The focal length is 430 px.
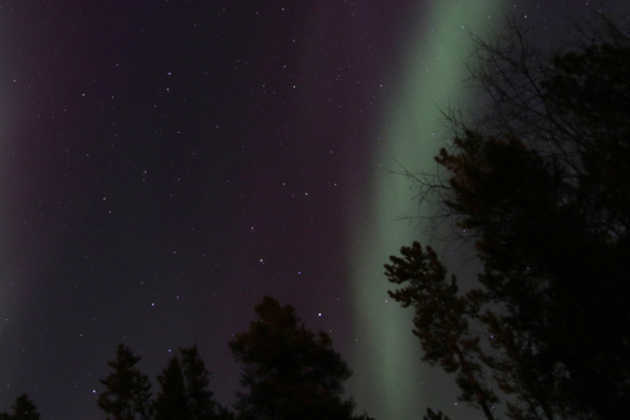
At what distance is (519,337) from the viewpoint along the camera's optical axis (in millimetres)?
16603

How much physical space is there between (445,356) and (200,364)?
11848 millimetres

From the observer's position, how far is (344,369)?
1756 cm

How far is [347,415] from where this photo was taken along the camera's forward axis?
54.3 feet

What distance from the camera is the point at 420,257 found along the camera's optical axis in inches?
823

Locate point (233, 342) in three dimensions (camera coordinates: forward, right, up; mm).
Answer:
(18543, -3580, -5536)

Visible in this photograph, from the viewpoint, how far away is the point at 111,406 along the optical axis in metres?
20.9

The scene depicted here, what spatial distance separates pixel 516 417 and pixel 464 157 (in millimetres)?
12382

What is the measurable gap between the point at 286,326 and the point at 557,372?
875 centimetres

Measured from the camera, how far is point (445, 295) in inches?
777

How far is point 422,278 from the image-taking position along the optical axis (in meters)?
20.5

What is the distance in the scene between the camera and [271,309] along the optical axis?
774 inches

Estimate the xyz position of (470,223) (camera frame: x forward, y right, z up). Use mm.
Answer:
(5362, 1636, -119)

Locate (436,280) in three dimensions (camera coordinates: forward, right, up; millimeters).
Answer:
(20224, 4746, -2873)

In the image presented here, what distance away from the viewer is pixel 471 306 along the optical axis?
19.1m
